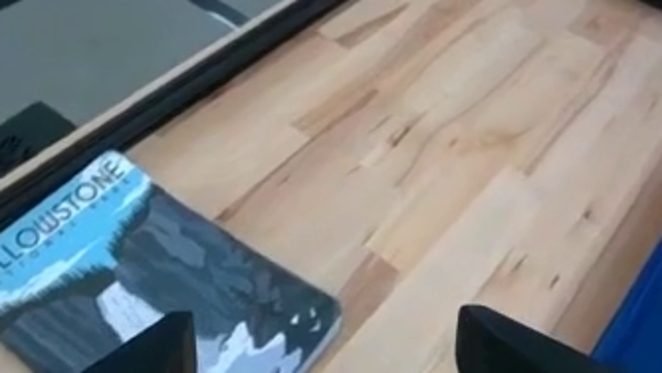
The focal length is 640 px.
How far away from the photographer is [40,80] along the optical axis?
5.884ft

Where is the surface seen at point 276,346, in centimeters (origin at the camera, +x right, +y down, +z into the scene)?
(-3.5, 10.0, 39.5)

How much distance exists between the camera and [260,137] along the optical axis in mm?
520

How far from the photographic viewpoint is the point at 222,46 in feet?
1.852

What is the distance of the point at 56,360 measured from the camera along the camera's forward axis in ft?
1.208

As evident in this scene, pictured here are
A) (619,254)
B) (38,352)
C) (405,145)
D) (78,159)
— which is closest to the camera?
(38,352)

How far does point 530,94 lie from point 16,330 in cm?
47.1

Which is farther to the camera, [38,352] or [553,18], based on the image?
[553,18]

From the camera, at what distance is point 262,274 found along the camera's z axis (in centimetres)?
42.8

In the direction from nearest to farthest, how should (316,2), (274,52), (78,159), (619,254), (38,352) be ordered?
1. (38,352)
2. (78,159)
3. (619,254)
4. (274,52)
5. (316,2)

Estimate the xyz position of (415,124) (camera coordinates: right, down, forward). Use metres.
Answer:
(0.069, -0.052, 0.559)

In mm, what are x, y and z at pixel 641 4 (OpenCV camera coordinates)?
(329, -193, 733)

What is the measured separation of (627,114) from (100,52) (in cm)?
165.3

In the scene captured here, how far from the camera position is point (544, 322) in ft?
1.472

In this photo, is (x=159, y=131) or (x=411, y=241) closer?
(x=411, y=241)

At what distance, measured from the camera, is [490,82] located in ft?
2.001

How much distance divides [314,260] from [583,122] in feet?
0.961

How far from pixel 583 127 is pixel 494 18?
15.8 cm

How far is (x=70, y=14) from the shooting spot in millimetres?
2010

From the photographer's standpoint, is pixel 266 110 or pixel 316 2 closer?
pixel 266 110

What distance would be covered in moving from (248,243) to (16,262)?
157 millimetres

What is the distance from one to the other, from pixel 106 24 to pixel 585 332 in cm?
188.5

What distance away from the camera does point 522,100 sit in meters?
0.601
